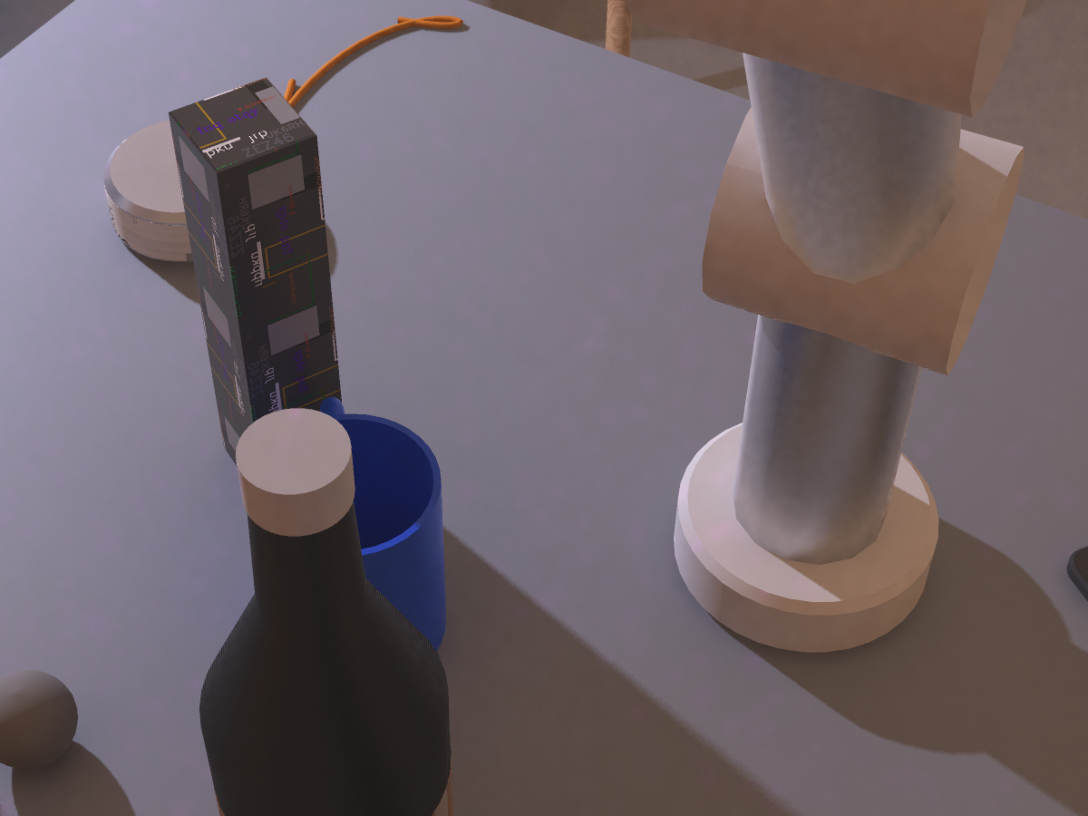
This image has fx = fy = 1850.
Tell me the distance from the viewpoint to the box at pixel (x=257, y=253).
Answer: Approximately 748mm.
camera to the bottle at pixel (x=319, y=652) distance pls
Answer: Approximately 520mm.
The ball at pixel (x=34, y=719) further away than the spot at pixel (x=140, y=290)?
Answer: No.
How far is it from the ball at pixel (x=34, y=719) over to the bottle at pixel (x=319, y=652)?
Answer: Approximately 263mm.
